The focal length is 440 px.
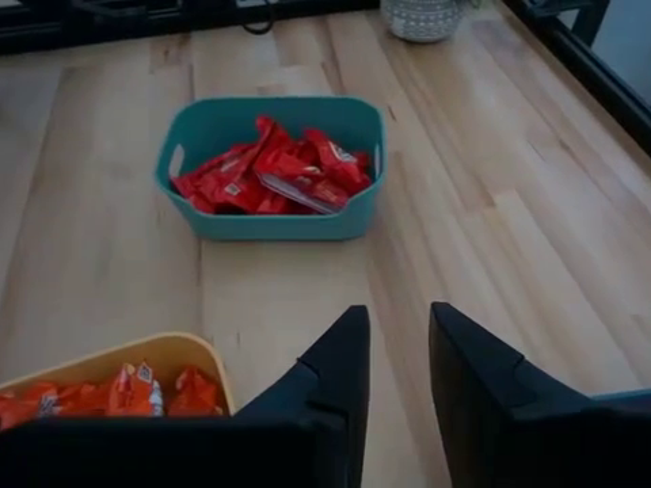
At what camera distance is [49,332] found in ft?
0.97

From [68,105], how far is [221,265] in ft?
0.88

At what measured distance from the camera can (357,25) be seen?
52.1 centimetres

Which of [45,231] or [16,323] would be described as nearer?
[16,323]

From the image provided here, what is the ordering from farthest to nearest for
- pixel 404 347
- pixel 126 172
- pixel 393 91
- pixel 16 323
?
pixel 393 91 → pixel 126 172 → pixel 16 323 → pixel 404 347

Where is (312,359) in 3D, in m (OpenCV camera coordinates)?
(-0.002, 0.020, 0.075)

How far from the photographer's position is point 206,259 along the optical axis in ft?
1.07

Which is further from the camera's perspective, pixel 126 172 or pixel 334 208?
pixel 126 172

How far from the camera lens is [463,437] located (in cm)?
7.5

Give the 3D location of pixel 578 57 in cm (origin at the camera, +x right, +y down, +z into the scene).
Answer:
(26.1, -19.2, 44.0)

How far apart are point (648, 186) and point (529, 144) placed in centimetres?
10.1

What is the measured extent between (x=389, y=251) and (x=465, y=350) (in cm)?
24.7

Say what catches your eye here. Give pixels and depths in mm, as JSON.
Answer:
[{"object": "teal tray", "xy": [269, 204], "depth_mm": 309}]

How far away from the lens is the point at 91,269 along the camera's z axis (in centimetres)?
32.5

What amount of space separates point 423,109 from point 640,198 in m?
0.20

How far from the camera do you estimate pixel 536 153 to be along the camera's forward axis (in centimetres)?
37.9

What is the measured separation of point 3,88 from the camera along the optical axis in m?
0.47

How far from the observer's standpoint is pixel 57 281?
1.050 feet
